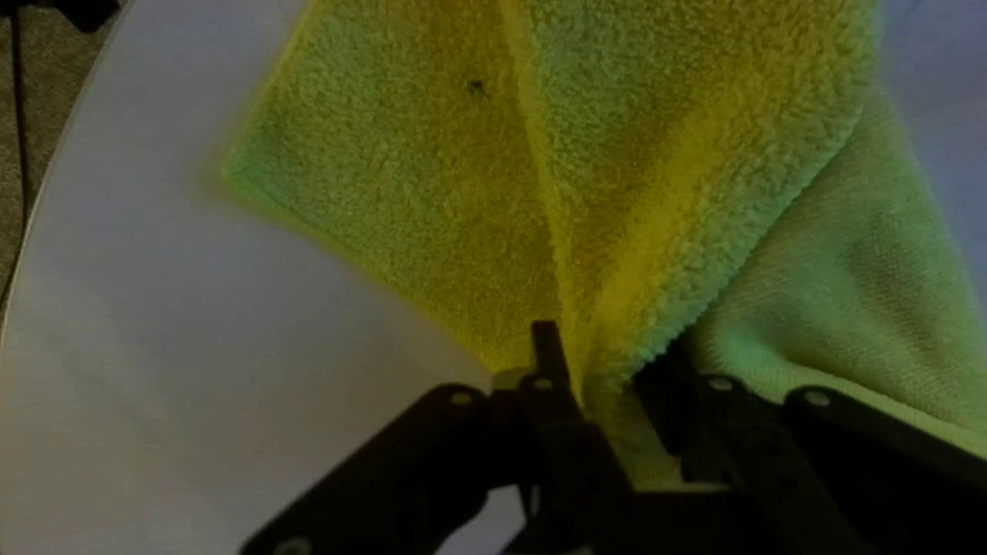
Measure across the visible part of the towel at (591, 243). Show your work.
True span ≈ 19.8 cm
Edge pixels: (325, 243), (951, 243)
Span in pixels = 951 − 325 = 626 px
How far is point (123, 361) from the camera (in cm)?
25.5
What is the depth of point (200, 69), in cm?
18.8
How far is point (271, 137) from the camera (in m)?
0.192
